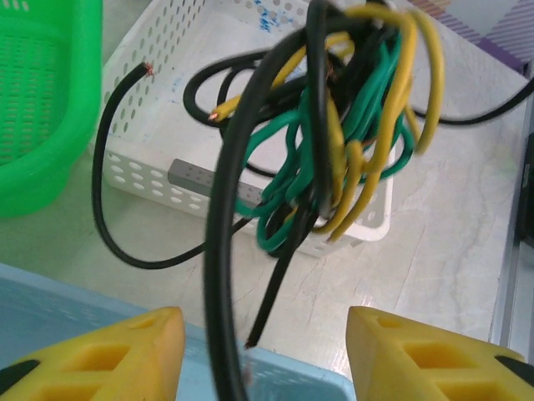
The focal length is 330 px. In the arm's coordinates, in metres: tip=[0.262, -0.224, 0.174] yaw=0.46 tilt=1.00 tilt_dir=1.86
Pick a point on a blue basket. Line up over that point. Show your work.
Blue basket: at (51, 323)
Going straight down, the gripper lands at: (206, 361)
Offset right in the image ≈ -0.099 m
Offset up in the image ≈ 0.020 m
Image right, in the arm's axes = (cos(yaw), sin(yaw)) = (cos(0.46), sin(0.46)) = (0.896, 0.444)
Image up, in the arm's axes = (-sin(yaw), cos(yaw)) = (-0.444, 0.896)
Move = offset right × image right + offset up × image up = -0.099 × (0.896, 0.444) + 0.020 × (-0.444, 0.896) = (-0.098, -0.026) m
Goal = tip + move = (0.262, -0.224) + (-0.098, -0.026) = (0.164, -0.250) m
Distance to move = √((-0.098)² + (-0.026)²) = 0.101 m
Lined up before the move (within 0.02 m)? 0.101 ≥ 0.02, so no
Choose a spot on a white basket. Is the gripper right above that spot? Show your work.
White basket: at (180, 35)
Going straight down, the gripper lands at: (206, 361)
Offset right in the image ≈ -0.053 m
Offset up in the image ≈ 0.291 m
Image right, in the arm's axes = (cos(yaw), sin(yaw)) = (cos(0.46), sin(0.46)) = (0.896, 0.444)
Image up, in the arm's axes = (-sin(yaw), cos(yaw)) = (-0.444, 0.896)
Move = offset right × image right + offset up × image up = -0.053 × (0.896, 0.444) + 0.291 × (-0.444, 0.896) = (-0.177, 0.237) m
Goal = tip + move = (0.262, -0.224) + (-0.177, 0.237) = (0.085, 0.013) m
Distance to move = √((-0.177)² + 0.237²) = 0.296 m
Lined up (within 0.02 m)? 0.296 ≥ 0.02, so no
